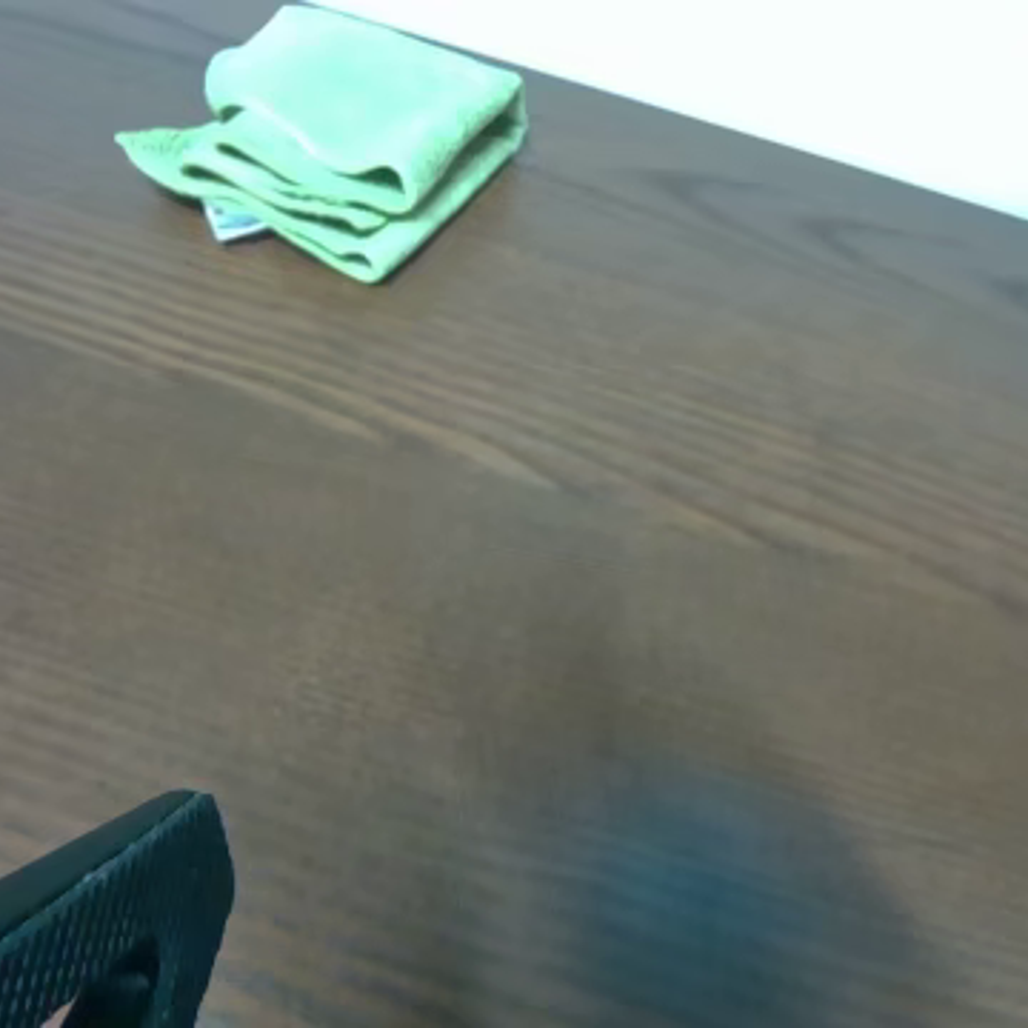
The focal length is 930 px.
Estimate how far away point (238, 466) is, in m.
0.295
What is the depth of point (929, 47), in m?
0.548
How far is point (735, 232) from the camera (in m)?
0.478
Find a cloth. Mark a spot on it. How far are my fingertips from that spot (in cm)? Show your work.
Where the fingertips would meet: at (637, 844), depth ≈ 9.5 cm
Cloth: at (364, 129), depth ≈ 39.3 cm
Forward = object depth - fingertip depth = 39.3 - 9.5 = 29.8 cm
Right of the fingertips ≈ -12.0 cm
Down from the fingertips ≈ -19.9 cm
Straight-line distance = √(forward² + right² + down²) = √(29.8² + (-12.0)² + (-19.9)²) = 37.8 cm
